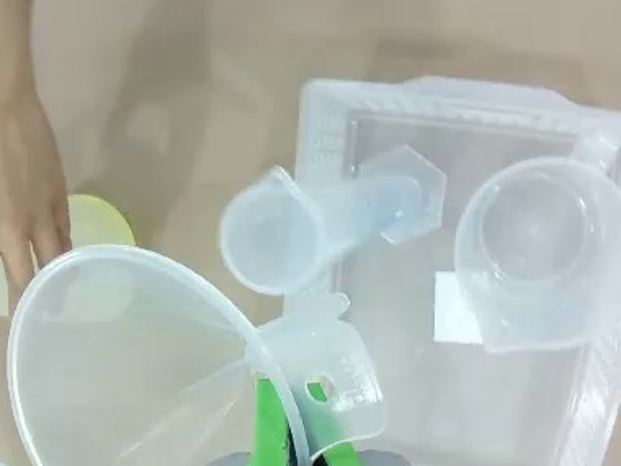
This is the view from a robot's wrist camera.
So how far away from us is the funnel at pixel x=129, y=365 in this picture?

The depth is 18.0 cm.

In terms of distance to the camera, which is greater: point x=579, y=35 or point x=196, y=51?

The farther one is point x=196, y=51.

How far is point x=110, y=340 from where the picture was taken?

The depth is 17.6 cm.

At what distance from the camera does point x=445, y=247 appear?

40.4 cm.

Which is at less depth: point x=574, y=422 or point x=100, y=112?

The nearer one is point x=574, y=422.

